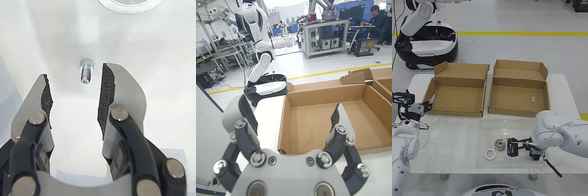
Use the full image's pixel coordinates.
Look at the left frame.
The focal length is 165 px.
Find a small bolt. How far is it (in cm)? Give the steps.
Pixel: (85, 70)
Opposite edges: (83, 83), (87, 58)
Size in pixels = sqrt((87 - 83)**2 + (83 - 58)**2) = 25 px
True size ~ 2.2 cm
Depth = focal length * true size / size in pixels = 165 * 2.2 / 25 = 14.5 cm
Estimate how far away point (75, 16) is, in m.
0.11
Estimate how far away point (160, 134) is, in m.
0.21
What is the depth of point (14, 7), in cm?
11.2
